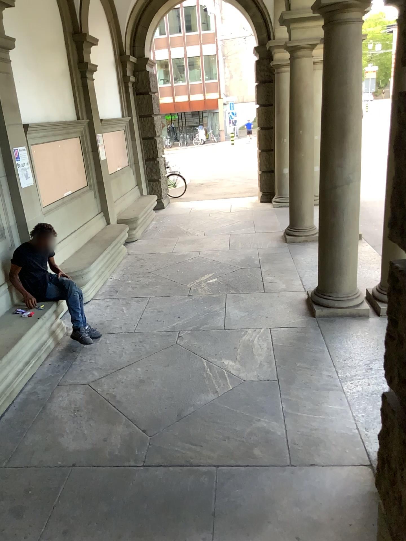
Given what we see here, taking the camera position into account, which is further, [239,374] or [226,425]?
[239,374]

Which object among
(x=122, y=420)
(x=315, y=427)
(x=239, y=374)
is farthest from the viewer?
(x=239, y=374)

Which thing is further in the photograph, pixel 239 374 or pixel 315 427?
pixel 239 374

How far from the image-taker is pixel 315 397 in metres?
3.56

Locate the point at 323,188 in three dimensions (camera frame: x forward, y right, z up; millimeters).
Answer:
(4820, 1305, 822)

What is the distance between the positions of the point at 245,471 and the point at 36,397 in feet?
6.38

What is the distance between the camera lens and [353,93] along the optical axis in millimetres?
4246

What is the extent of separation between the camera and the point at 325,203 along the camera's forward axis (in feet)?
15.8

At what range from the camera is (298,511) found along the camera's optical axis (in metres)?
2.58

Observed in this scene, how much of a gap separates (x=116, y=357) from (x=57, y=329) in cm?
83

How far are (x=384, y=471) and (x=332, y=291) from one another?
346 centimetres

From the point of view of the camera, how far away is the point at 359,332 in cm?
456

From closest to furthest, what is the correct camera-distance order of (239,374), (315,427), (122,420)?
(315,427) < (122,420) < (239,374)

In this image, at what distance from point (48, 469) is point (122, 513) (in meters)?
0.69

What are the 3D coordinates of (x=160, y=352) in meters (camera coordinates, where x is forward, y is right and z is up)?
(4.41, -0.41, -0.87)

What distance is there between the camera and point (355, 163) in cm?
442

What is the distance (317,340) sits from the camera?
4434 mm

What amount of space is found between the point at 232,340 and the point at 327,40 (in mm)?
3064

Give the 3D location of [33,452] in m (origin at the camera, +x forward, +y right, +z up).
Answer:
(3.19, -1.20, -1.34)

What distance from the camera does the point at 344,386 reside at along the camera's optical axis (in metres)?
3.65

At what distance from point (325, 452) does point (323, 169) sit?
9.59 ft

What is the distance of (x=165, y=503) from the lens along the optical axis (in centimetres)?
269
